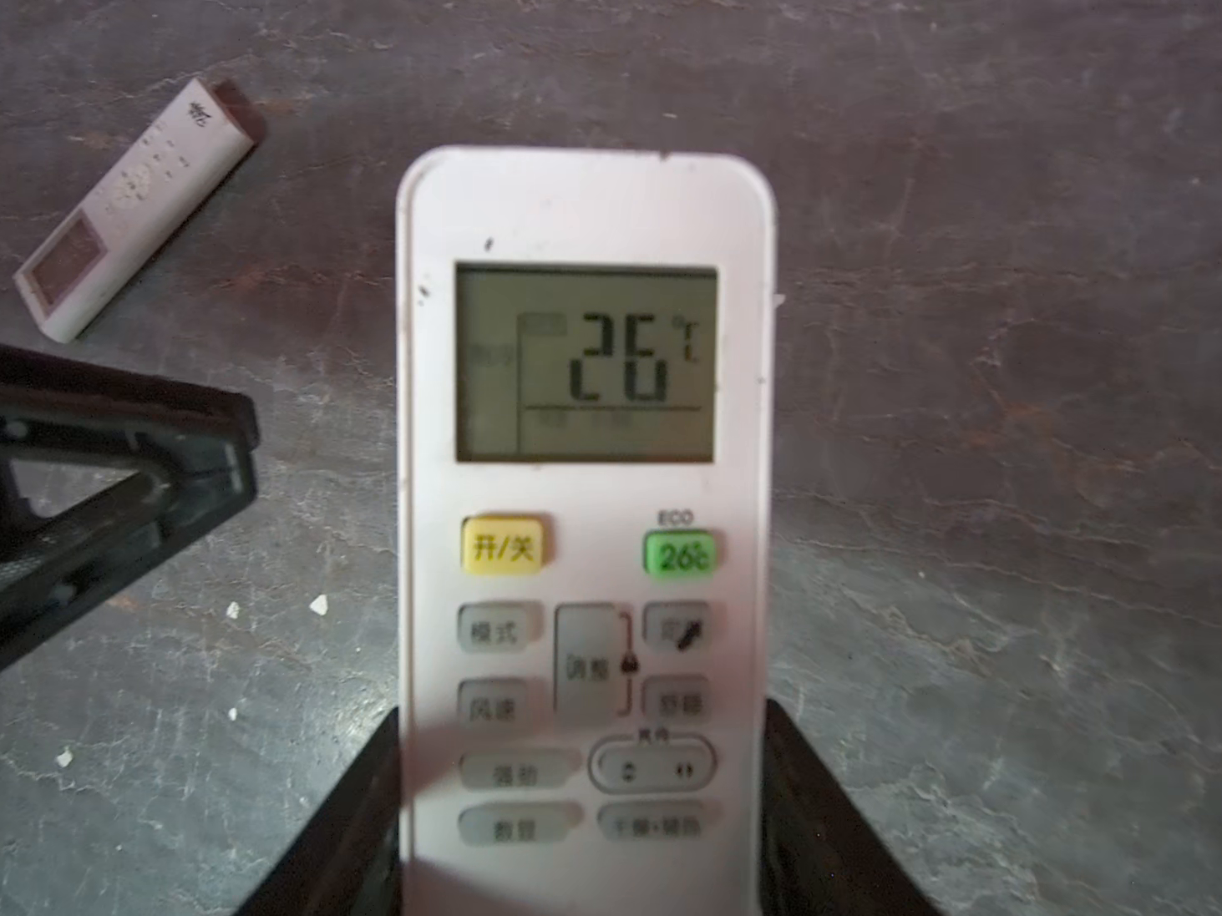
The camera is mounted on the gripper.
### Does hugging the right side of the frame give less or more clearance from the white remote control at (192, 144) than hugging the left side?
More.

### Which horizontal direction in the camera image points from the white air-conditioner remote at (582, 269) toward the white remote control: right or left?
Left.

